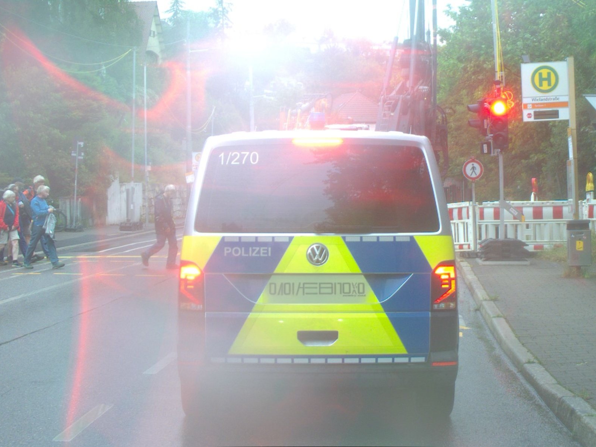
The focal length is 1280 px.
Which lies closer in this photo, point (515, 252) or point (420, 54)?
point (515, 252)

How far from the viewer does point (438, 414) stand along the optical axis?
788cm

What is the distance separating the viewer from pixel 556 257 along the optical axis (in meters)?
24.3

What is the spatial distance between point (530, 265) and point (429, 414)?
1544 cm

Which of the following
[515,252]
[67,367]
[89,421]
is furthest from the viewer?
[515,252]

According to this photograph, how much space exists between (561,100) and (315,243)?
504 inches

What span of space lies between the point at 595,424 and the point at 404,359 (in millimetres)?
1233

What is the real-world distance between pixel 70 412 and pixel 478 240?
19.2 metres

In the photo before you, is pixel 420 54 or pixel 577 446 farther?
pixel 420 54

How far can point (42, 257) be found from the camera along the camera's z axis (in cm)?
2405

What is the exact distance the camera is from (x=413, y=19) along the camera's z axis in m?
58.5

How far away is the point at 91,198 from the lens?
43.4m

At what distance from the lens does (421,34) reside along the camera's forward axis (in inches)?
2303

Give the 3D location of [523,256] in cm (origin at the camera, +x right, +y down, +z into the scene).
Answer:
(407, 59, 2296)

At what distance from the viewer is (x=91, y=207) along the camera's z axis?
43.4m

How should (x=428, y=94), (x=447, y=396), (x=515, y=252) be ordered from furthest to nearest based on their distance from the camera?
(x=428, y=94), (x=515, y=252), (x=447, y=396)

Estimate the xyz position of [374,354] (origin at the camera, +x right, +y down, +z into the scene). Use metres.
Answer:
(0.47, 0.80, 7.88)

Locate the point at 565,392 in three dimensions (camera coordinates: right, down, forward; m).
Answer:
(1.95, 1.23, 9.30)

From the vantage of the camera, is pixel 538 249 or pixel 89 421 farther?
pixel 538 249

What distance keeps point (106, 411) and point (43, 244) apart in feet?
50.1

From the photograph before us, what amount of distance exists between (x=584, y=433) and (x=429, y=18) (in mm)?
51862

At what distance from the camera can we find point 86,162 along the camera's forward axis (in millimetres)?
43908

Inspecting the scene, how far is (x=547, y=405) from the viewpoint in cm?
942
